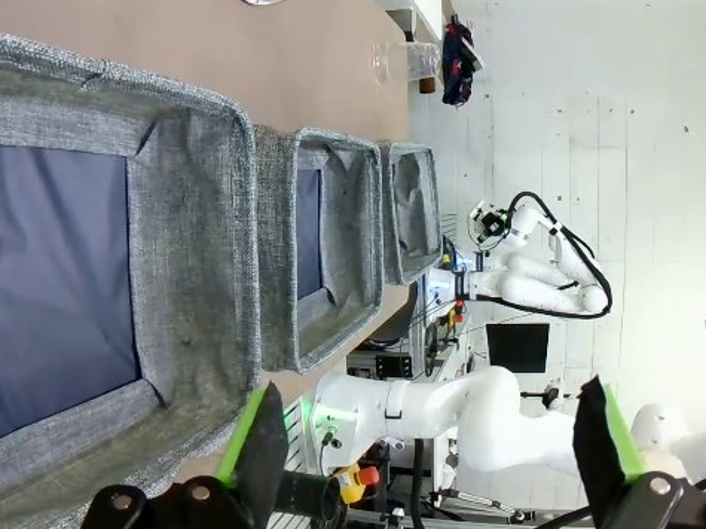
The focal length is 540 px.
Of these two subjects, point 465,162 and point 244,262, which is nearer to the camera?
point 244,262

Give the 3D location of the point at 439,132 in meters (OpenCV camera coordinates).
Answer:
(0.590, -0.912, 3.630)

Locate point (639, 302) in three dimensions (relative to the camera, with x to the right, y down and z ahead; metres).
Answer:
(1.958, 0.268, 3.333)

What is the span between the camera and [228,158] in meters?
0.36

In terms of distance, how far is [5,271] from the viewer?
260 mm

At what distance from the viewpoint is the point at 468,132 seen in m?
3.56

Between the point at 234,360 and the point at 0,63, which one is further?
the point at 234,360

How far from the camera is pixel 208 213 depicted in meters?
0.38

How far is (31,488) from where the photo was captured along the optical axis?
0.25m

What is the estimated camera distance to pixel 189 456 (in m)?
0.31

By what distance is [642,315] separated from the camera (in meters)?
3.34

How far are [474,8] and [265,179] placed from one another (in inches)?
137.77

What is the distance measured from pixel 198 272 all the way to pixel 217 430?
0.384 ft

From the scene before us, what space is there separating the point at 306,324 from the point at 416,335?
1.42 metres

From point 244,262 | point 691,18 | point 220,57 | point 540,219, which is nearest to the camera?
point 244,262

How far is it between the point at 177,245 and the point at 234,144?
89mm

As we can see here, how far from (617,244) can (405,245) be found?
111.23 inches

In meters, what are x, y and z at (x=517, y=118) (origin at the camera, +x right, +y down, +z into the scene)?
(1.100, -0.989, 3.423)

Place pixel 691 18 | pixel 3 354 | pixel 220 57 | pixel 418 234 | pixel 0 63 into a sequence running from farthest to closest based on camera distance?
pixel 691 18, pixel 418 234, pixel 220 57, pixel 3 354, pixel 0 63

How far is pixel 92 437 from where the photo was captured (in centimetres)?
31.7

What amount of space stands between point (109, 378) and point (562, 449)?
0.79 meters

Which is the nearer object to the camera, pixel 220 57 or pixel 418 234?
pixel 220 57

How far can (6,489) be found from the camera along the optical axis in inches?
9.37
